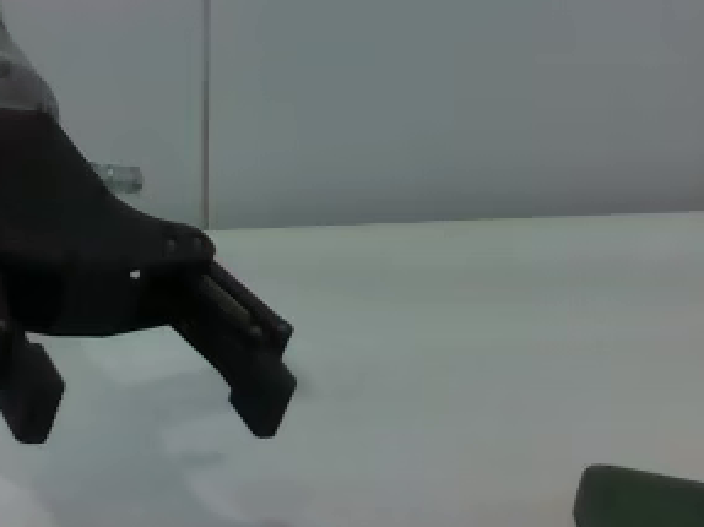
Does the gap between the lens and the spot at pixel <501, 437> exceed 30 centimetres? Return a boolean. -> True
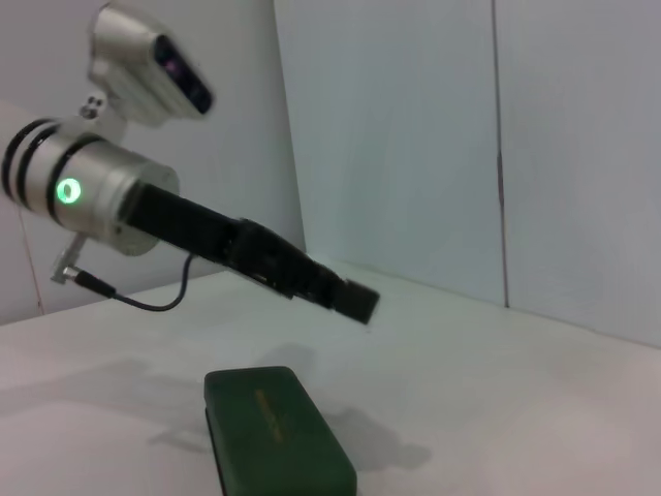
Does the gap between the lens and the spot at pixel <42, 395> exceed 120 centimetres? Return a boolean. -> False
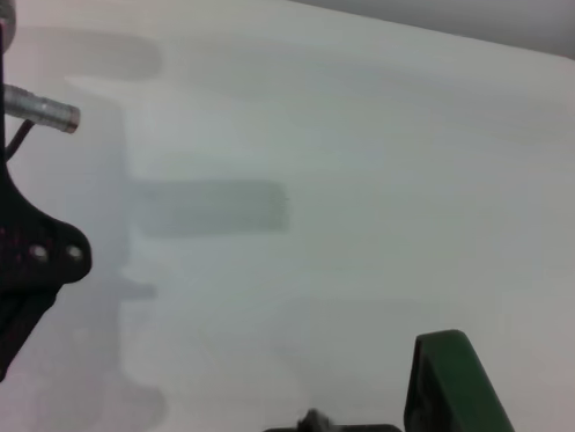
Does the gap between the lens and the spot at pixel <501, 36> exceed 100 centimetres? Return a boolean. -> False
